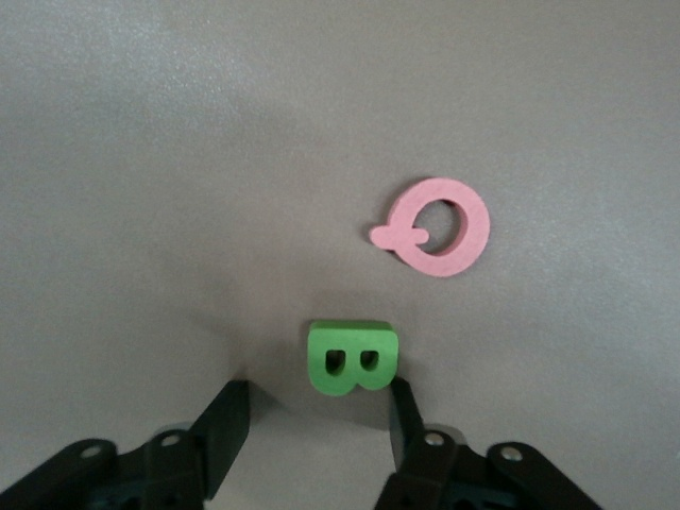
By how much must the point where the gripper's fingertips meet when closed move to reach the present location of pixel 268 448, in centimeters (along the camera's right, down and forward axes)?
(-1.9, 1.1, -0.7)

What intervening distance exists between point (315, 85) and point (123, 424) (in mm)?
143

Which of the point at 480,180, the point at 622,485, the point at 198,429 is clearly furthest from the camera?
the point at 622,485

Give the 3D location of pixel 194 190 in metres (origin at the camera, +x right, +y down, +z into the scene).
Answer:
(-0.051, -0.024, 0.141)

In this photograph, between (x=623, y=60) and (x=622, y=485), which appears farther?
(x=622, y=485)

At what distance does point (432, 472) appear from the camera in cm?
9.5

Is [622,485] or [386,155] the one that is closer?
[386,155]

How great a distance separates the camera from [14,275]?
0.145 meters

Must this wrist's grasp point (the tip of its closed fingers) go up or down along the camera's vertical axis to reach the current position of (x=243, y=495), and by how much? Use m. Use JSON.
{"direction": "down", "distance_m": 0.031}

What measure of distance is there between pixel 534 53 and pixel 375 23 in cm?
5.3

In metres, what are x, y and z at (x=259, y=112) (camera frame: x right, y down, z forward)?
(-0.028, -0.049, 0.137)

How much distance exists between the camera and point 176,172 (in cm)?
14.0

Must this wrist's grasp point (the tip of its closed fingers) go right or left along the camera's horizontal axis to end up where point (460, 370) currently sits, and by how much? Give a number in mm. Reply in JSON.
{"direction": "right", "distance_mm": 54}

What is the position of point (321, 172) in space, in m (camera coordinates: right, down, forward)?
(-0.007, -0.030, 0.140)

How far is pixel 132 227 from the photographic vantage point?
143 mm

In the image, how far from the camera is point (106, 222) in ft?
0.467

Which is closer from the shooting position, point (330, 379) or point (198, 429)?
point (198, 429)

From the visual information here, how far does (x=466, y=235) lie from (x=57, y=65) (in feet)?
0.478

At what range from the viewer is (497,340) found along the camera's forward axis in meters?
0.151

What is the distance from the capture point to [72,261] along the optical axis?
14.5 cm

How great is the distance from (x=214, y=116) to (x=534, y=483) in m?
0.139

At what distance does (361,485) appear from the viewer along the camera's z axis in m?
0.161

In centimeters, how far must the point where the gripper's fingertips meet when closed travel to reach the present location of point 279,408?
1.8

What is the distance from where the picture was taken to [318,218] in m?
0.143

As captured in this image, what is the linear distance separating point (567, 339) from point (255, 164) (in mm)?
129

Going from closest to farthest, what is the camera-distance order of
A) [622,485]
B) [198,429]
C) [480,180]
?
[198,429] → [480,180] → [622,485]

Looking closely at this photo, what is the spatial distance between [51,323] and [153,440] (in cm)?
6.9
